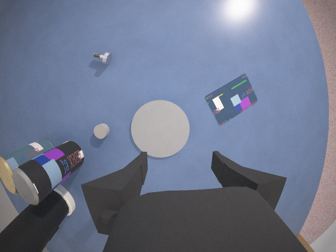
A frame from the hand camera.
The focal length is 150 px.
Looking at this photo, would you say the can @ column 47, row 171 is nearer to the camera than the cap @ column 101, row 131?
yes
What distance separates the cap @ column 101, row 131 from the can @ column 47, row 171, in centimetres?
10.5 cm
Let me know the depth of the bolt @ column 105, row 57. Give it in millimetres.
187 mm
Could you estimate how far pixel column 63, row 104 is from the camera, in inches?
8.5 in
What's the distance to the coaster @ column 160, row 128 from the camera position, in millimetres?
222 mm
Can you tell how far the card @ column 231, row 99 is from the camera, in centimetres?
21.8 cm
